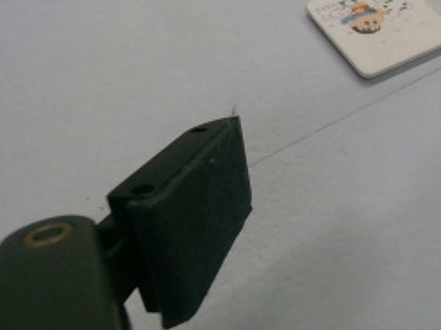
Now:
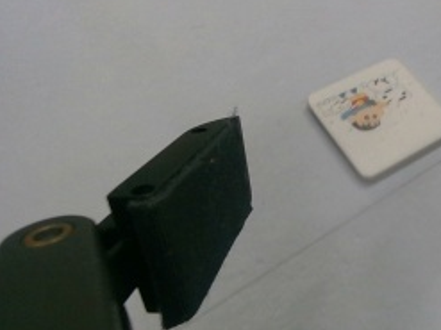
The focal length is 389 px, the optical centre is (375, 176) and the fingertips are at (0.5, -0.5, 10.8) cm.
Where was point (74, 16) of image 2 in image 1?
out of view
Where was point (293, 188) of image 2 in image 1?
[291, 84]
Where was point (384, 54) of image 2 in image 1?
out of view
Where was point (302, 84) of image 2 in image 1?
out of view
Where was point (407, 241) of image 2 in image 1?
[409, 136]
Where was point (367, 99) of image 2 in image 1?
[368, 7]
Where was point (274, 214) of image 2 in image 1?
[270, 108]
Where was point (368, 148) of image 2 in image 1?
[368, 51]
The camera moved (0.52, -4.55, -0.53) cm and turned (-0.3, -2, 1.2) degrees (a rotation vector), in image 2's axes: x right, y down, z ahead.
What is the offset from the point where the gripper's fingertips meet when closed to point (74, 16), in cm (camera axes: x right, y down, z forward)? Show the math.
Match in image 1: out of view, so can't triangulate
Depth ≈ 22.0 cm
Right of the camera ≈ -17.2 cm
Down from the camera ≈ -9.2 cm
From the fingertips = (right, down, depth) - fingertips = (-17.2, -9.2, 22.0) - (0.5, -0.5, 10.8) = (-17.7, -8.7, 11.2) cm
Is that point where the fingertips would close? no
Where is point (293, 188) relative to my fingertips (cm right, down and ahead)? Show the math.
Match in image 1: (291, 84)
Lens distortion: small
Corrected for the turn = (291, 84) rotated by (0.3, 2, -1.2) degrees = (303, 84)
Shift in y = 84 - 188 = -104 px
Pixels from centre = 84 - 176 = -92 px
Depth = (focal length · move down - pixels from centre · move ahead) / shift = (389 · (-4.55) - (-92) · (-0.53)) / (-104) = (-1769.95 - 48.76) / (-104) = -1818.71 / (-104) = 17.5 cm
Right of the camera = (x - centre x) · depth / focal length = (293 - 375) · 17.5 / 389 = -3.7 cm
Down from the camera = (y - centre y) · depth / focal length = (188 - 176) · 17.5 / 389 = 0.5 cm
From the fingertips = (right, down, depth) - fingertips = (-3.7, 0.5, 17.5) - (0.5, -0.5, 10.8) = (-4.2, 1.0, 6.7) cm
Is that point where the fingertips would close? no
